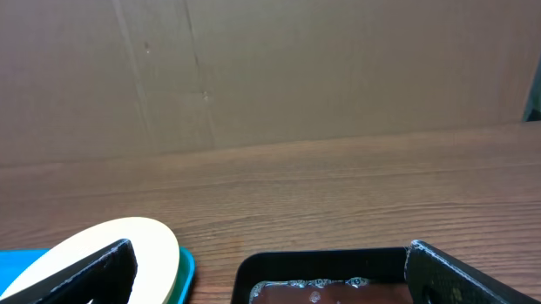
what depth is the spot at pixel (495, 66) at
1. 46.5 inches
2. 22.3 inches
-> 2.
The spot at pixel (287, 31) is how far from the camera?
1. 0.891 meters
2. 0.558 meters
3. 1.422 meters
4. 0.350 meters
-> 2.
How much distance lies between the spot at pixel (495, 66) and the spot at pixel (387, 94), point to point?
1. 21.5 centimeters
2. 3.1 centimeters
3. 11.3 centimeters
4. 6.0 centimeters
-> 1.
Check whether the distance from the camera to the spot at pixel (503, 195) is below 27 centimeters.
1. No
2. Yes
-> 1.
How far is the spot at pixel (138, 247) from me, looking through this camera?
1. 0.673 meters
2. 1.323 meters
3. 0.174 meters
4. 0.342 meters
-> 4.
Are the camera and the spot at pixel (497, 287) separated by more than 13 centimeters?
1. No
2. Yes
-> 1.
